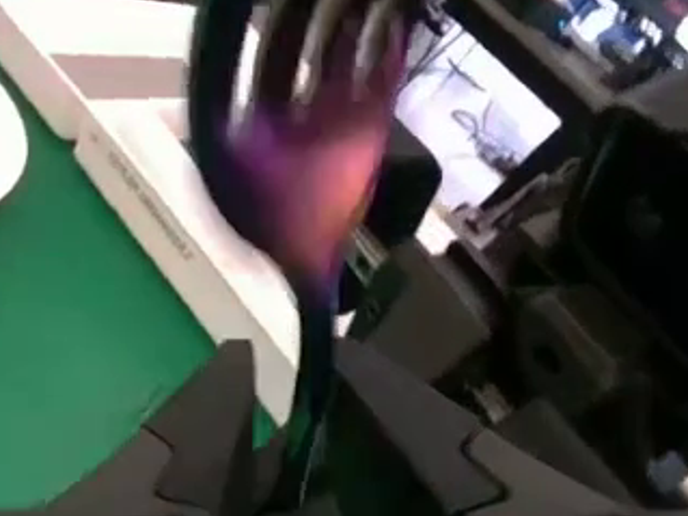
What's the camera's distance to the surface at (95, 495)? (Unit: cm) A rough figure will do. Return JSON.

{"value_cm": 6}

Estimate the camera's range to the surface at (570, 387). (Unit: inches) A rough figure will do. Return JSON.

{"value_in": 6}

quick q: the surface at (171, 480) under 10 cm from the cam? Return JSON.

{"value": true}

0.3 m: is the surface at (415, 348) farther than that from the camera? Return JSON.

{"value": false}

